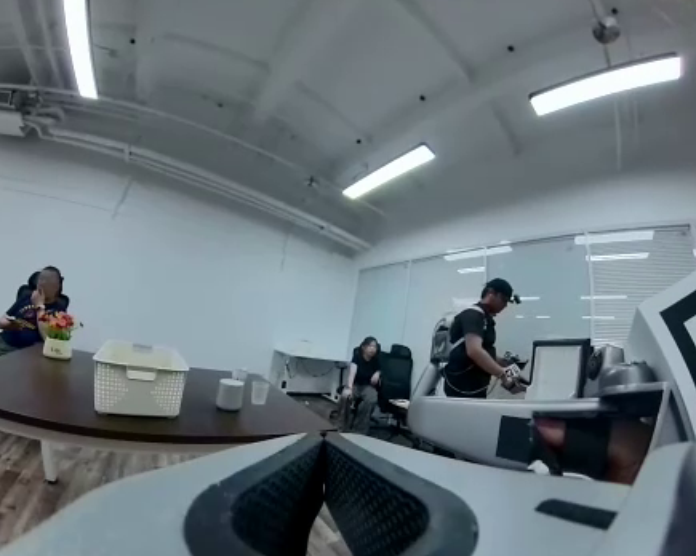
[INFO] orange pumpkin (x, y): Not visible.
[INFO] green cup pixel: No green cup visible.
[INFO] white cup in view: True.
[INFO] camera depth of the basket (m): 0.42
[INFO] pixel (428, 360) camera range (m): 2.78
